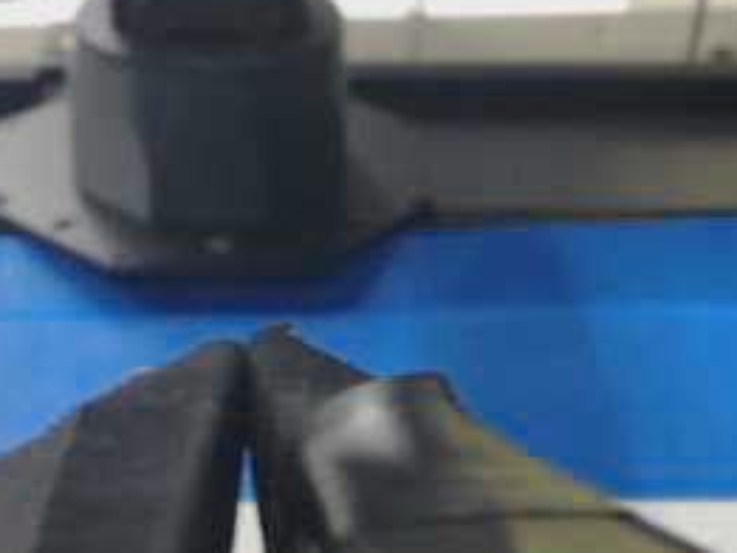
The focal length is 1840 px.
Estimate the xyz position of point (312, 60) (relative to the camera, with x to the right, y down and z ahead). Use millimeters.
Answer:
(-23, -86, 734)

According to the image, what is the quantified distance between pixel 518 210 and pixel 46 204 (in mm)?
207

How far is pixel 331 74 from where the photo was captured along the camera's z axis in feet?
2.467

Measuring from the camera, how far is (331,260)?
762 mm

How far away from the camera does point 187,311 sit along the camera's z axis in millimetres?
728

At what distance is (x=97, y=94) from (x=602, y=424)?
0.242 meters

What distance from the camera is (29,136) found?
0.840 m

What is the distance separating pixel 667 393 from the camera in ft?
2.279

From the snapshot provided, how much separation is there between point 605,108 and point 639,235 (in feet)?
0.432

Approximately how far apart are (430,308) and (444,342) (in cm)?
2.6

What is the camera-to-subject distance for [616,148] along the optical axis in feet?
2.904

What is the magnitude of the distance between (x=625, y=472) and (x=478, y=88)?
12.39 inches

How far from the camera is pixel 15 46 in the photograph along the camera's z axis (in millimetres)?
1042

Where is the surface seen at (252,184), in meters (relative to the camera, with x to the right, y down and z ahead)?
(-0.047, -0.037, 0.748)

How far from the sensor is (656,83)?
0.922 metres

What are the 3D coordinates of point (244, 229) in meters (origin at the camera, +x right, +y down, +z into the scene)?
(-0.051, -0.019, 0.760)

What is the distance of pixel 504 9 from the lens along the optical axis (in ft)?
3.595
